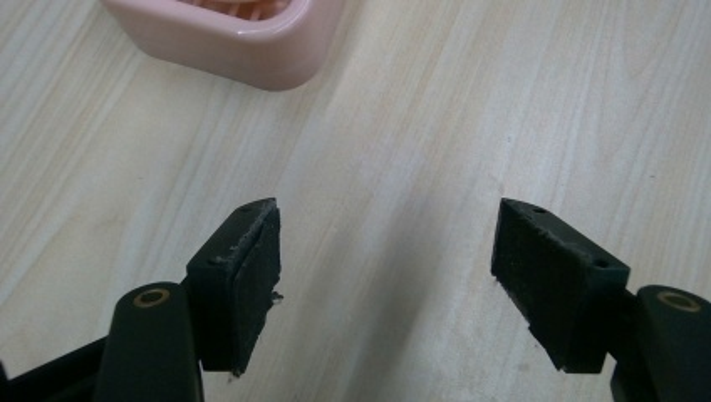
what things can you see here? there's a pink container at the top left, two black gripper fingers and a light wood-grain surface.
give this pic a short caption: open gripper over a wood-grain tabletop
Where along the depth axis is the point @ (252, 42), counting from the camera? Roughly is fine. 0.12 metres.
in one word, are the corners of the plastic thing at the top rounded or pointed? rounded
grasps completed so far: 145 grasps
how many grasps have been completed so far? 145 grasps have been completed so far.
